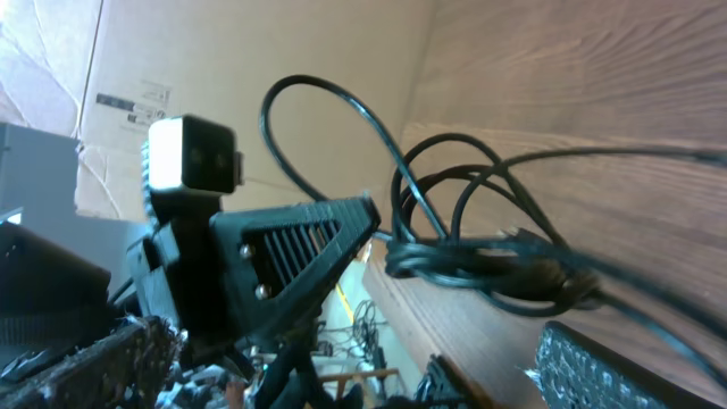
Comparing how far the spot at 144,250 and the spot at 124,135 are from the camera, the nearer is the spot at 144,250.
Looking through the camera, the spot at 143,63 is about 76.1 centimeters away.
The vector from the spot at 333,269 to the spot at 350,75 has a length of 77.6 centimeters.
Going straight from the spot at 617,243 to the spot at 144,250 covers 40.4 centimeters.
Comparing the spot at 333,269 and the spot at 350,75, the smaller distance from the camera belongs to the spot at 333,269.
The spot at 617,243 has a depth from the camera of 36.3 centimeters.
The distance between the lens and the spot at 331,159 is 90.1 centimeters.
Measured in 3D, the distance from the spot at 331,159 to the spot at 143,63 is 44.5 centimeters.
